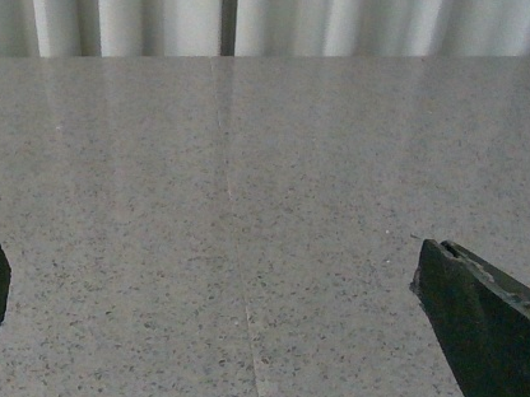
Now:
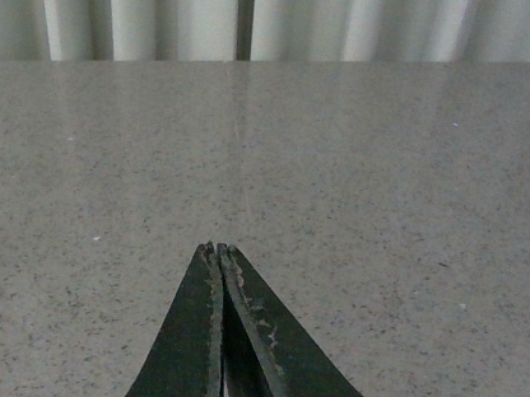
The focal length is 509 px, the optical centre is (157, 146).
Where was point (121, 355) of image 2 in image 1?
[105, 320]
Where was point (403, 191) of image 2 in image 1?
[378, 172]
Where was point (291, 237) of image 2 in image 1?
[269, 213]
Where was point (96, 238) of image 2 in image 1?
[82, 216]
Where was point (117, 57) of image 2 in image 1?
[105, 54]
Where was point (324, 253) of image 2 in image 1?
[301, 228]
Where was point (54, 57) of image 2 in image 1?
[42, 54]
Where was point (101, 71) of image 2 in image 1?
[88, 66]
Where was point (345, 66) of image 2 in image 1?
[326, 61]
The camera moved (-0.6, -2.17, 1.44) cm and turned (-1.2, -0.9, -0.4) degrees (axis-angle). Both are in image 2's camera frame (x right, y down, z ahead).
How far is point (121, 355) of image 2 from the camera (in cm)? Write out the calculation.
Same point in image 1: (105, 320)
Lens distortion: small
Without the rotation = (105, 320) rotated by (1.2, 0.9, 0.4) degrees = (112, 308)
Parallax in y = 308 − 355 = -47 px
Pixels from centre = 308 − 146 = 162 px
Depth = (focal length × move down − pixels from centre × move ahead) ÷ parallax = (509 × (-2.17) − 162 × 1.44) ÷ (-47) = (-1104.53 − 233.28) ÷ (-47) = -1337.81 ÷ (-47) = 28.5 cm
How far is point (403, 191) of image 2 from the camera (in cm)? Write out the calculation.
Same point in image 1: (378, 172)
Lens distortion: small
Without the rotation = (378, 172) rotated by (1.2, 0.9, 0.4) degrees = (387, 163)
Parallax in y = 163 − 191 = -28 px
Pixels from centre = 163 − 146 = 17 px
Depth = (focal length × move down − pixels from centre × move ahead) ÷ parallax = (509 × (-2.17) − 17 × 1.44) ÷ (-28) = (-1104.53 − 24.48) ÷ (-28) = -1129.01 ÷ (-28) = 40.3 cm
